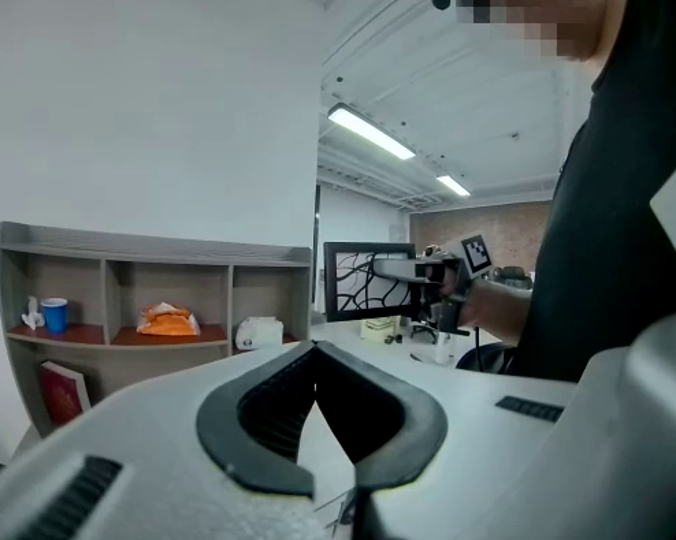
- Answer this for the image: point (214, 278) closer to the camera than point (355, 311)?
- no
- Estimate how far from the lens point (308, 254) is. Answer in a sentence.
- The depth is 25.7 in.
- Tell me the distance from the viewpoint to point (177, 71). Tell me briefly.
- Depth: 14.6 in.
